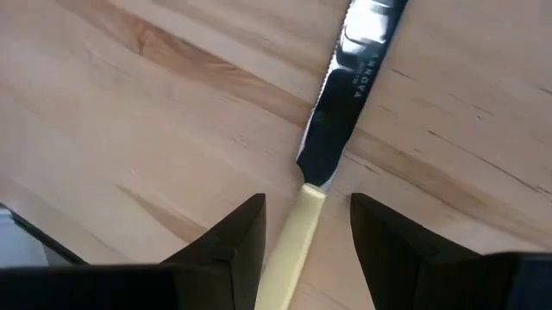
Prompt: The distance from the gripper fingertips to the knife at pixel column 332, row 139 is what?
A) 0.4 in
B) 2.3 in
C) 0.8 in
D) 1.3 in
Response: D

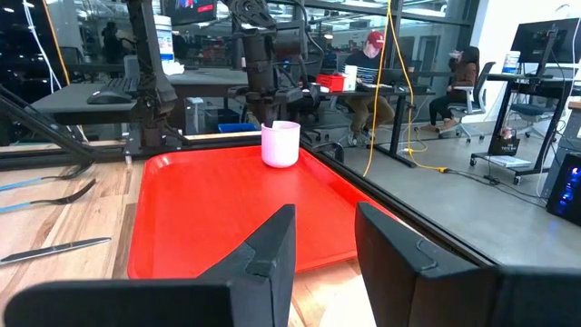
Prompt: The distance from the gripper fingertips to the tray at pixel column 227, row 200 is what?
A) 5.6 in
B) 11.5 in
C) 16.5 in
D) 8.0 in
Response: C

